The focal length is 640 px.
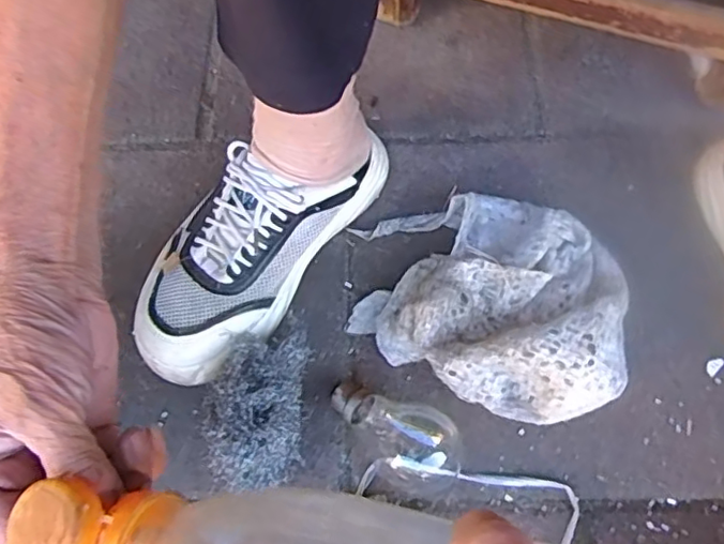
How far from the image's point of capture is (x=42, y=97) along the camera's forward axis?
0.286 m

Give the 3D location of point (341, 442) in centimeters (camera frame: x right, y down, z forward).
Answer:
(-1.5, 12.2, 45.6)

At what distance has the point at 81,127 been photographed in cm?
29.9

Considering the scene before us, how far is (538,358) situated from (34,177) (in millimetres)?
308

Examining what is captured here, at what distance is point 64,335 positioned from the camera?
26.6 centimetres

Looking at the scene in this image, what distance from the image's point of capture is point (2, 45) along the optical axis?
0.919 feet

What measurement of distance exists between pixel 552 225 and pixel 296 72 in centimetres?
25.3

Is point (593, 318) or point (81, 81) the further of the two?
point (593, 318)

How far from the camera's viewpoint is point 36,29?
28.2 cm

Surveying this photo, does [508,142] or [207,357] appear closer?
[207,357]

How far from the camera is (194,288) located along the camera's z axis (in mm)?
447

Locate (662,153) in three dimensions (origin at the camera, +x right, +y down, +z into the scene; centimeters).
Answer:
(25.3, -10.0, 53.8)

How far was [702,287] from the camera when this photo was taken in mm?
489

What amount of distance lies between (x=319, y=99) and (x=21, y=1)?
0.136 meters

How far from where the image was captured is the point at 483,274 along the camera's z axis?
454 mm

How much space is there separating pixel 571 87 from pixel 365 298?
0.277m

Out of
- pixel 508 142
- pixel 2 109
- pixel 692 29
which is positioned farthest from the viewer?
pixel 508 142

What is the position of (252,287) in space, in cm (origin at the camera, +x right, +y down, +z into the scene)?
(-7.6, 1.1, 44.5)

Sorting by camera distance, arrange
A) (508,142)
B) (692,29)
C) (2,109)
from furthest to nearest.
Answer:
(508,142)
(692,29)
(2,109)

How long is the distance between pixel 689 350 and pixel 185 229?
1.263ft

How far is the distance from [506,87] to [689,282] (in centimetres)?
23.0

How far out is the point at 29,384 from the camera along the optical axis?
245mm

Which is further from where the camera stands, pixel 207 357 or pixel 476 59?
pixel 476 59
